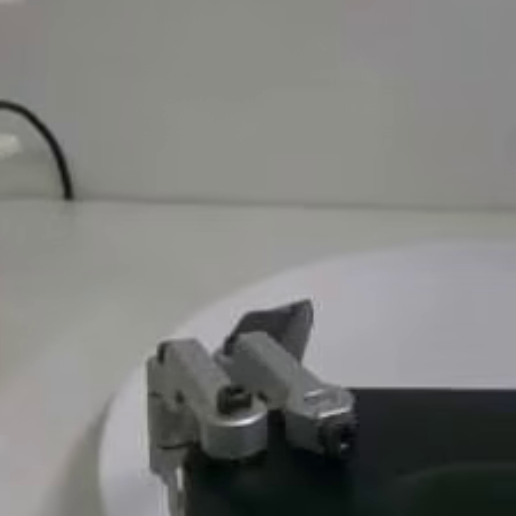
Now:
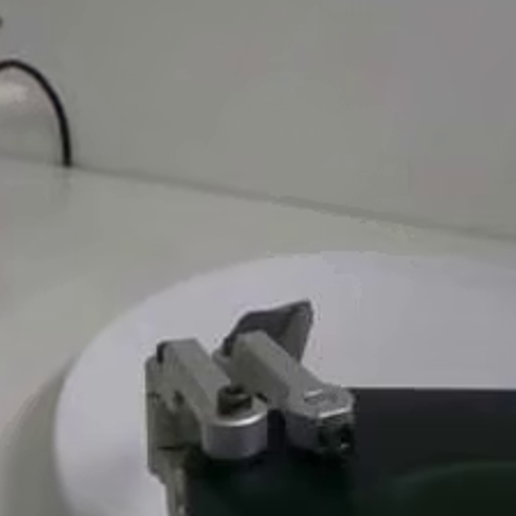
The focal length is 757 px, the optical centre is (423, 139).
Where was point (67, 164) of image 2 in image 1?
[69, 198]
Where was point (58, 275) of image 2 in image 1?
[78, 315]
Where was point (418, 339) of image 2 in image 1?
[448, 330]
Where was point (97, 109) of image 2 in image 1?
[90, 138]
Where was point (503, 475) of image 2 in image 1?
on the gripper
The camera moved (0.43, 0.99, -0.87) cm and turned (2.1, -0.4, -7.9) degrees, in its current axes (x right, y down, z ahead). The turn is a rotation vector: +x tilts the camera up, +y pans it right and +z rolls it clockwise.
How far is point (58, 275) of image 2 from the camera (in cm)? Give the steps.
Match in image 1: (78, 315)
Lens distortion: small
With the camera's turn undone = (78, 315) rotated by (-2.1, 0.4, 7.9) degrees = (59, 295)
Parallax in y = 295 - 275 = 20 px
Pixels from centre = 295 - 139 = 156 px
Depth = (focal length * move down - pixels from centre * move ahead) / parallax = (757 * 0.99 - 156 * (-0.87)) / 20 = (749.43 - (-135.72)) / 20 = 885.15 / 20 = 44.3 cm
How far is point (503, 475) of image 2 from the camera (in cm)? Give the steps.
Match in image 1: it moves with the camera, so can't triangulate
Depth ≈ 13.5 cm
